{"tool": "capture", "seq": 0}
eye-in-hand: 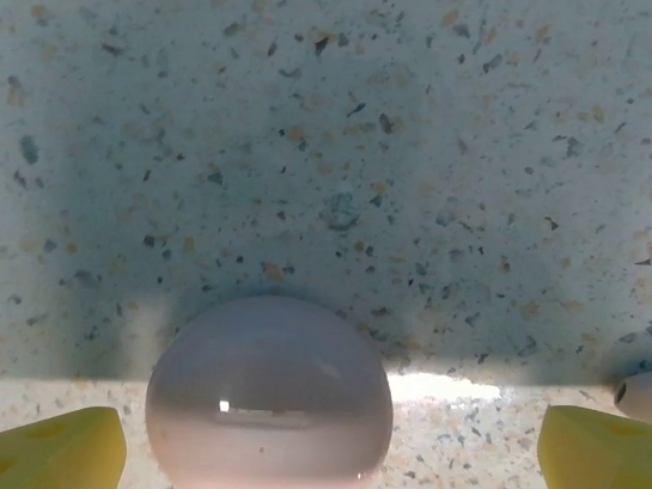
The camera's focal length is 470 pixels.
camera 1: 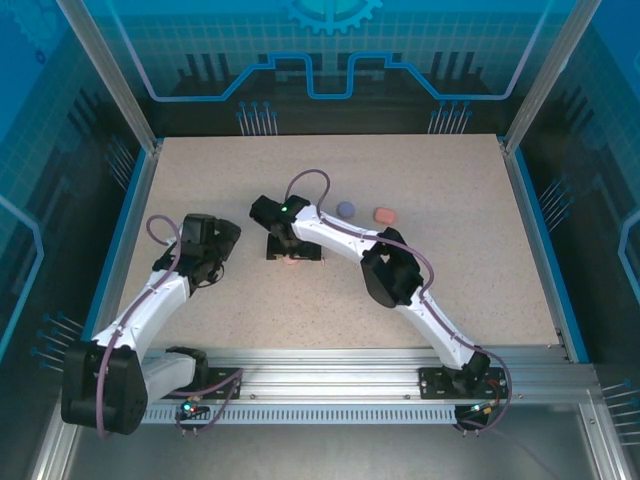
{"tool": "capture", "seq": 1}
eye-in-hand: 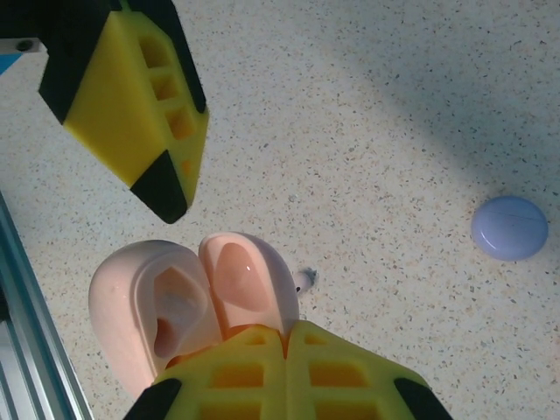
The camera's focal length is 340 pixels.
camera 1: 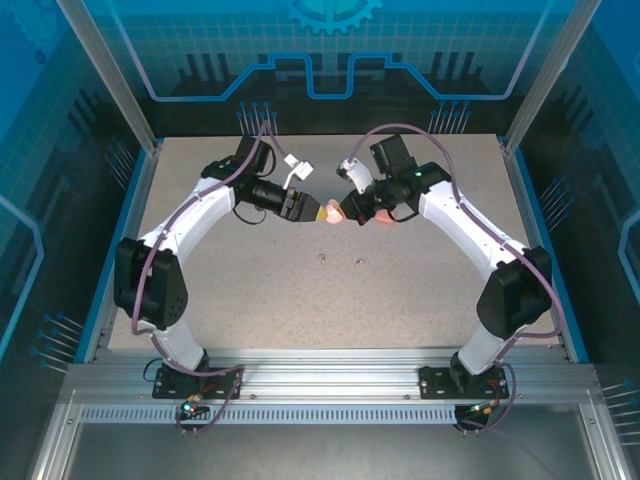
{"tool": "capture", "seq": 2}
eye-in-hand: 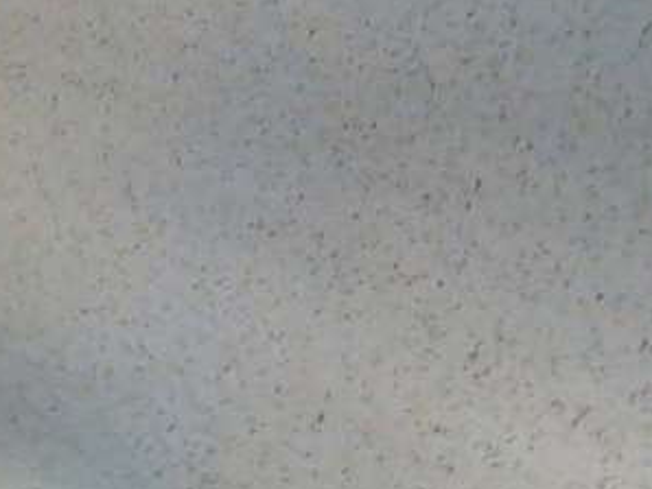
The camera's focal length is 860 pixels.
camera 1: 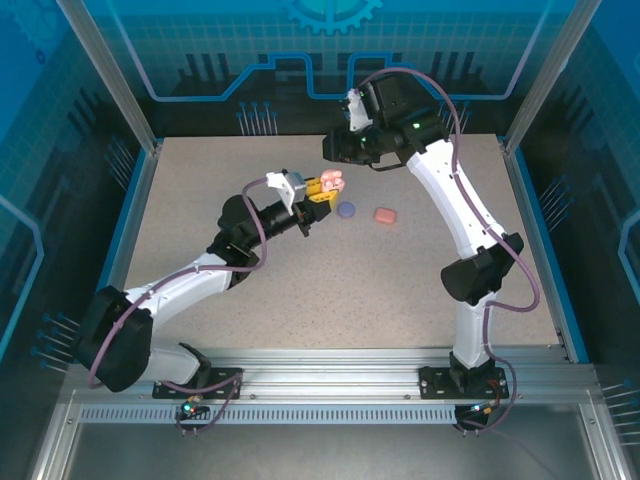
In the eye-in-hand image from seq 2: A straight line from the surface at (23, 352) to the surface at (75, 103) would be 17.0 cm long.
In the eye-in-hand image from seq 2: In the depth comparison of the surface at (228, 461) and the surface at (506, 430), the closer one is the surface at (506, 430).
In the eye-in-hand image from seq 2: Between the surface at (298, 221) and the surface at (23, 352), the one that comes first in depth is the surface at (298, 221).
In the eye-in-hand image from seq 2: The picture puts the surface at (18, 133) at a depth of 58.7 cm.
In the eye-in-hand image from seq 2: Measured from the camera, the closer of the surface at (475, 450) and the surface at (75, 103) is the surface at (475, 450).
